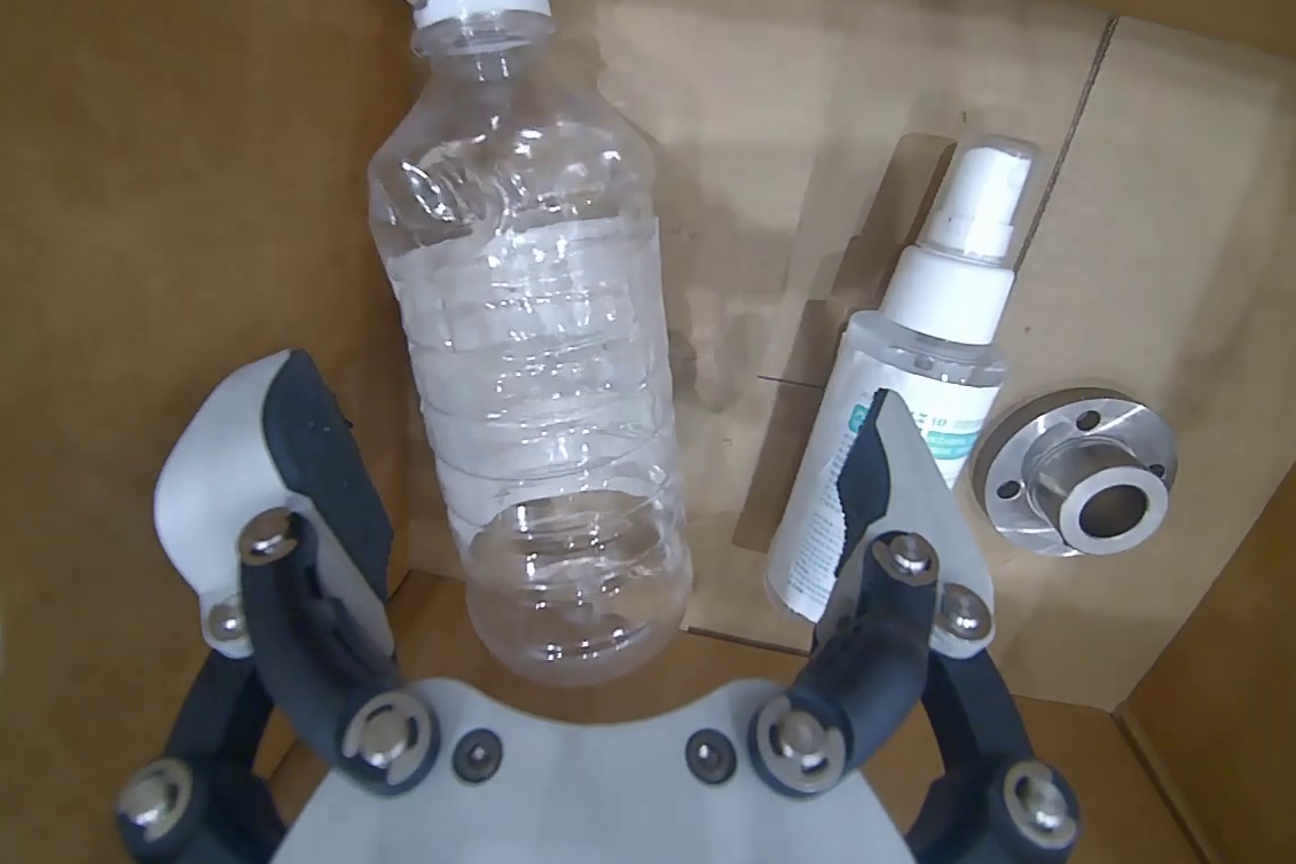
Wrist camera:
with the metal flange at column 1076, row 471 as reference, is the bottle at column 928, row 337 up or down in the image Up.
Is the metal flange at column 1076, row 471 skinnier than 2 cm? No.
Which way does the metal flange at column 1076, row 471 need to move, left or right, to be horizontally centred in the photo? Left.
